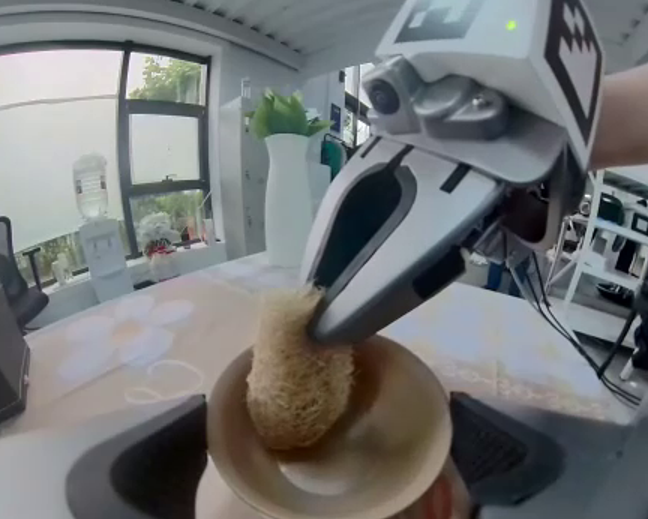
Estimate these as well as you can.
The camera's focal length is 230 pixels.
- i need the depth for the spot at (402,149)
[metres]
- 0.110 m
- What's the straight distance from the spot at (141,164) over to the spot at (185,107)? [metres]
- 0.784 m
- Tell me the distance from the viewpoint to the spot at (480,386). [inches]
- 5.6 in
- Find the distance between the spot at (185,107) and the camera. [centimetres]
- 205.7 cm
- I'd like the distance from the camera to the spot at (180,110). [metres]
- 2.033 m
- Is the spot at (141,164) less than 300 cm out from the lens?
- yes
